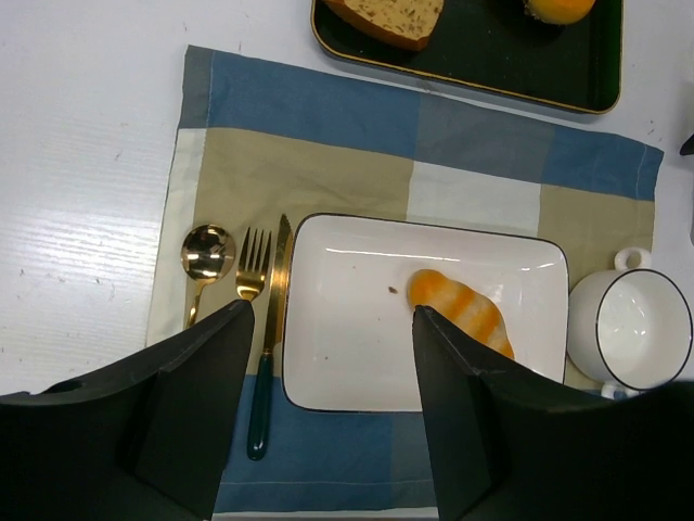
Q1. Depth to the spot at (81,128), please. In m, please.
A1. 0.32

Q2. Determine the distance from the spot at (121,208) to the spot at (376,226). In m, please.
A2. 0.20

Q3. Which of the spot at (376,226) and the spot at (180,397) is at the front, depth-wise?
A3. spot at (180,397)

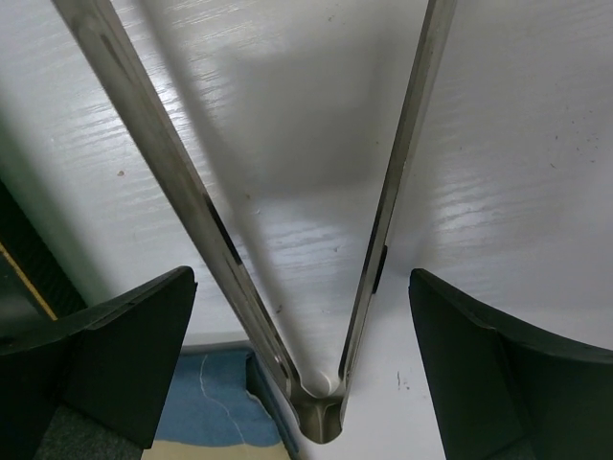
Q4. Depth to the spot at (250,215), please. In m, please.
A4. 0.14

Q5. Determine the distance from the spot at (23,408) to the spot at (215,361). In m, please.
A5. 0.11

Q6. Which of the spot at (23,408) and the spot at (58,109) is at the front, depth-wise?
A6. spot at (23,408)

